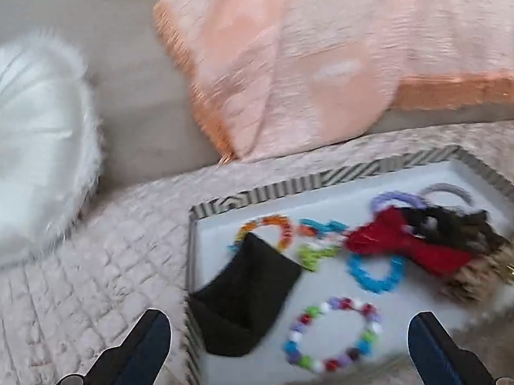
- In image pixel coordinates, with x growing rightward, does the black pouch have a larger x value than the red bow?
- no
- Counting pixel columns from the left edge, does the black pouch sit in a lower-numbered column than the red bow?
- yes
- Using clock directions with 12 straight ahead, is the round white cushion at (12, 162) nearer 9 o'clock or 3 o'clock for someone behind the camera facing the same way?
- 9 o'clock
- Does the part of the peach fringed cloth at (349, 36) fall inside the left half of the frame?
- no
